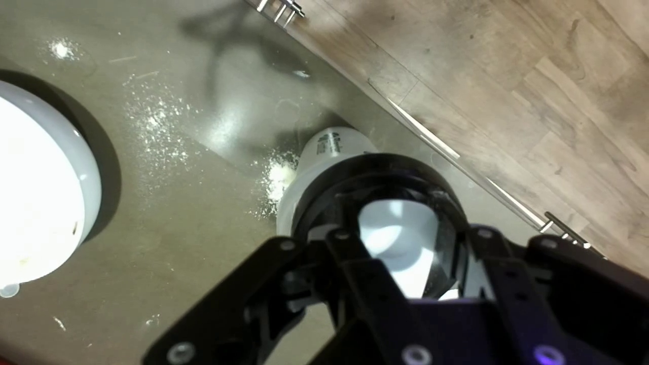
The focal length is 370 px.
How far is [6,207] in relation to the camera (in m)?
0.296

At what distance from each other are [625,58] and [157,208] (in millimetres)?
1528

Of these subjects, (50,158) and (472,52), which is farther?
(472,52)

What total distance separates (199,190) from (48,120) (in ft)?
0.413

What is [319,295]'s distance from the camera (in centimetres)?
12.2

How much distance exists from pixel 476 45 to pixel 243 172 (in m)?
1.132

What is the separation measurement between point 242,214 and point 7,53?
0.227 m

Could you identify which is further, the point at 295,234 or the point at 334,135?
the point at 334,135

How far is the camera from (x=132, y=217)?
1.173ft

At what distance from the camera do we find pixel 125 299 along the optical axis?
0.395 m

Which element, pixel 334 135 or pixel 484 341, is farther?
pixel 334 135

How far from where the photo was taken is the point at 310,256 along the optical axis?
12.5 centimetres

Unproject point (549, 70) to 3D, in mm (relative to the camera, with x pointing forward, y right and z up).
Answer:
(1258, 752, 383)

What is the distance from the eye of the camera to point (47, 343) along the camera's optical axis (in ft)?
1.357

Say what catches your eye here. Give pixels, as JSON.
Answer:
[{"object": "shorter bottle", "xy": [334, 144]}]

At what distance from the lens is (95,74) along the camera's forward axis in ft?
1.000

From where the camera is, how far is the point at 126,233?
0.364 meters

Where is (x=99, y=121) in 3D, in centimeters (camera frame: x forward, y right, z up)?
(32.0, -19.6, 5.3)
